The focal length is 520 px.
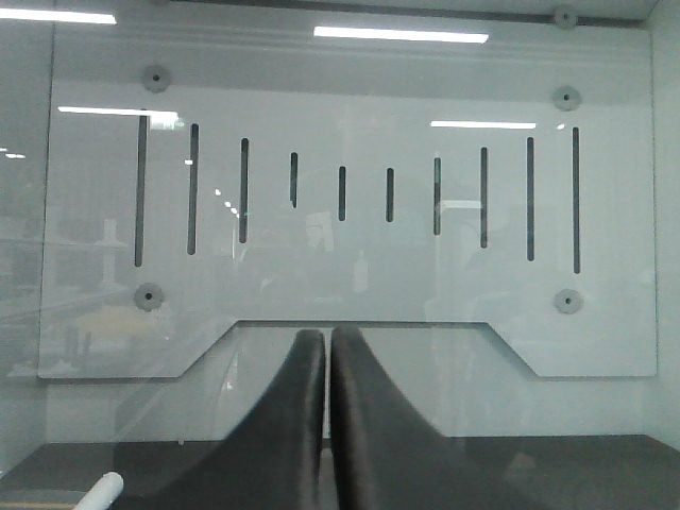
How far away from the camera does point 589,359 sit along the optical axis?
1103 millimetres

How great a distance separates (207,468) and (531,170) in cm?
114.4

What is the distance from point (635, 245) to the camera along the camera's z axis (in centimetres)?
112.1

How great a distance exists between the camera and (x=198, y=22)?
1.049 meters

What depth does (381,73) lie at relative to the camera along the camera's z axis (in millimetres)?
1087

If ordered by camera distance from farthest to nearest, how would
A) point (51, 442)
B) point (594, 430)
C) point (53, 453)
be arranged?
1. point (594, 430)
2. point (51, 442)
3. point (53, 453)

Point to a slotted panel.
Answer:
(351, 213)

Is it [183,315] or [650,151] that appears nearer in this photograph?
[183,315]

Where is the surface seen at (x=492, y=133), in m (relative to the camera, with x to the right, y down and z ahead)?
(0.345, -0.211, 1.105)

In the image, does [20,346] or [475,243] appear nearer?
[20,346]

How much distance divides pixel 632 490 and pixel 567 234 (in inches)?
19.20

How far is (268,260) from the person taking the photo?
1035 millimetres

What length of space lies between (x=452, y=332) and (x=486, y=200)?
0.282 m

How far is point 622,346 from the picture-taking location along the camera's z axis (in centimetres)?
111.0

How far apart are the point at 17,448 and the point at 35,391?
10.3 centimetres

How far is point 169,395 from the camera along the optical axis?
1034 millimetres

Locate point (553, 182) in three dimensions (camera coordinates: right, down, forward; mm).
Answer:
(474, -109, 1111)

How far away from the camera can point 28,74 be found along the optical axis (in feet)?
3.147
